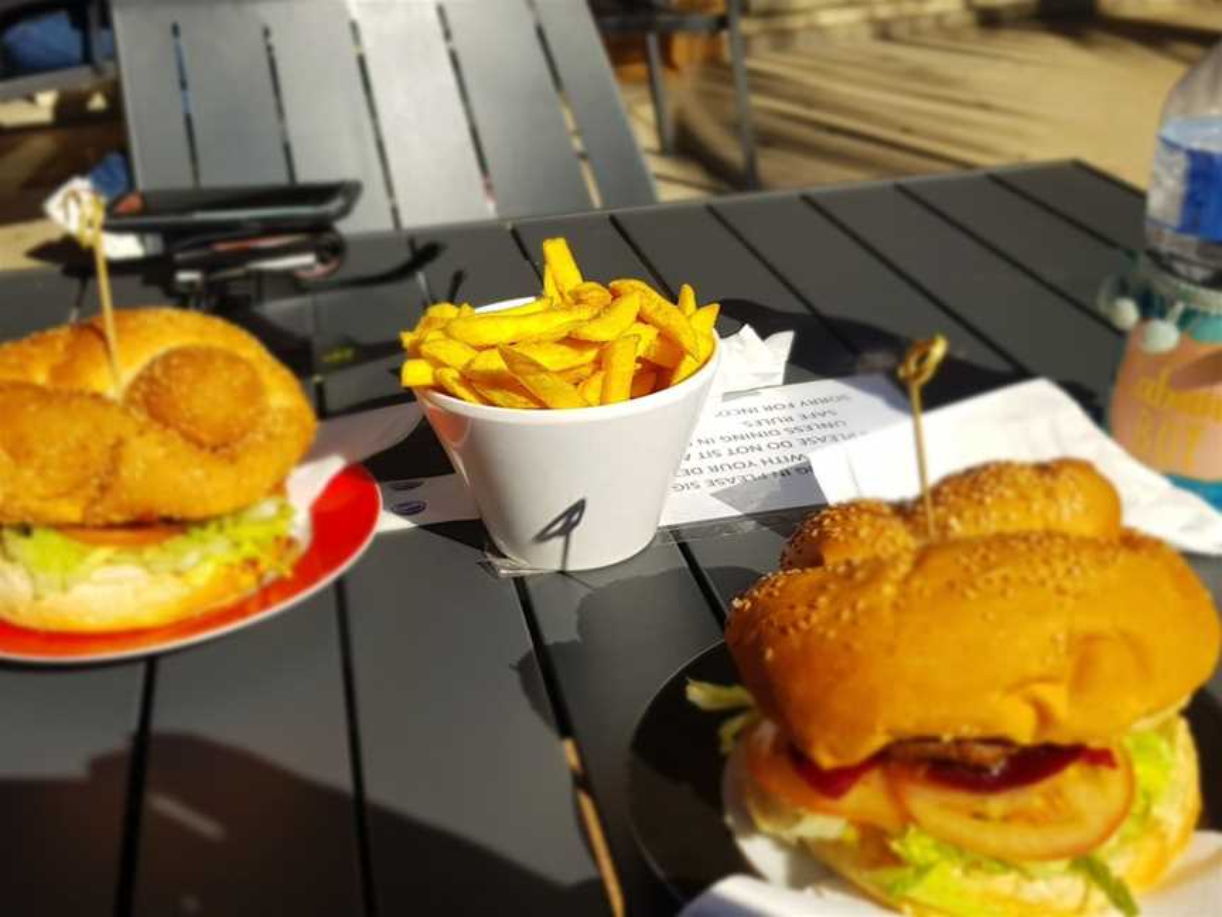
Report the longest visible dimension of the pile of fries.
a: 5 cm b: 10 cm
b
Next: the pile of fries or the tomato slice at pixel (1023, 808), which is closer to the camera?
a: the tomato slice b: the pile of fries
a
